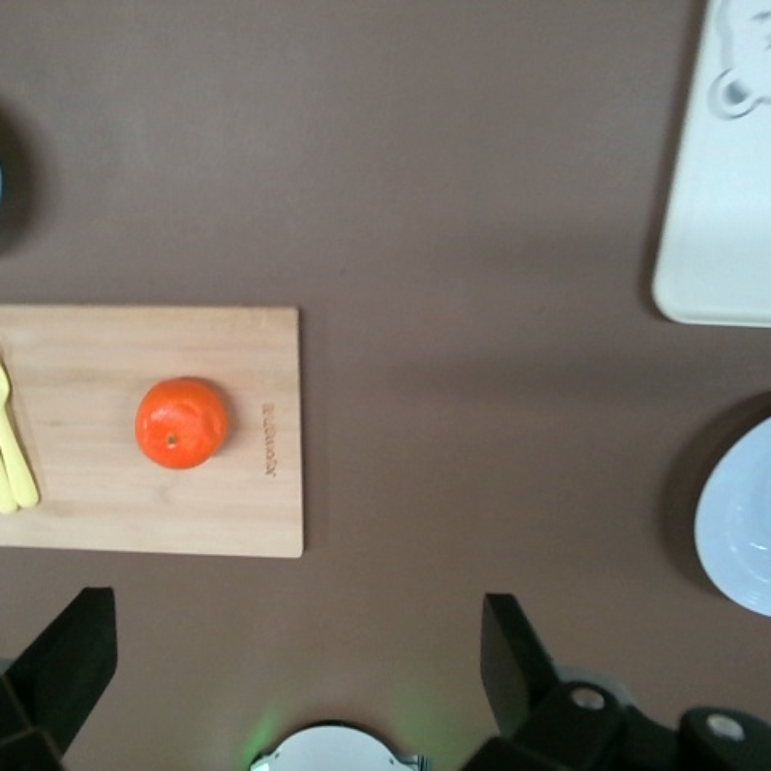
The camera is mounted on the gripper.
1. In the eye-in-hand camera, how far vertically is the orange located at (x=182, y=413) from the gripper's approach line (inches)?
0.6 inches up
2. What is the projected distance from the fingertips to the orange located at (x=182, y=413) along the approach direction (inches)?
13.2 inches
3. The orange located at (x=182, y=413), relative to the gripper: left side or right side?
left
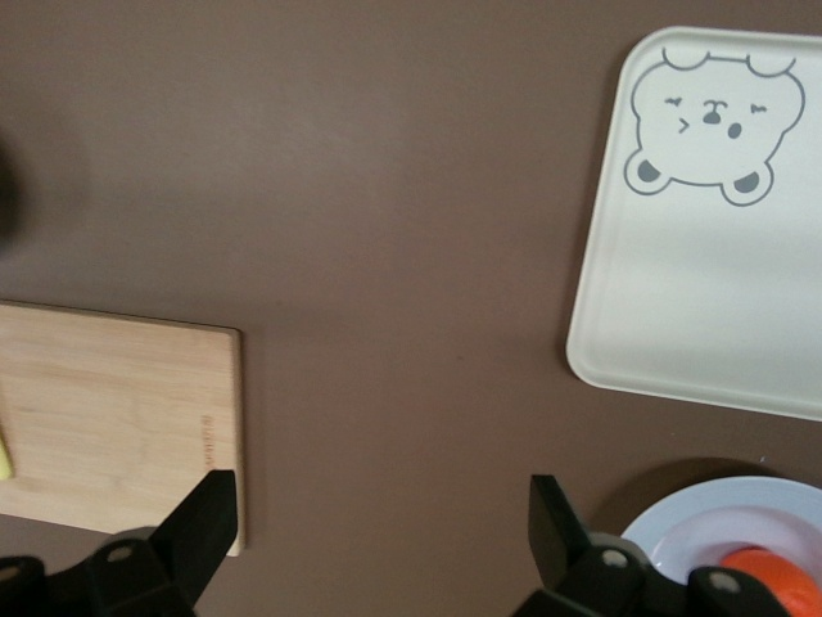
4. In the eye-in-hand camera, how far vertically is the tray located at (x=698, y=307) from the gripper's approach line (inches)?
1.9 inches up
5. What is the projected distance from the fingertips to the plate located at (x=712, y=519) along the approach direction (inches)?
9.7 inches
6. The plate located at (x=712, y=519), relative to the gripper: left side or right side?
right
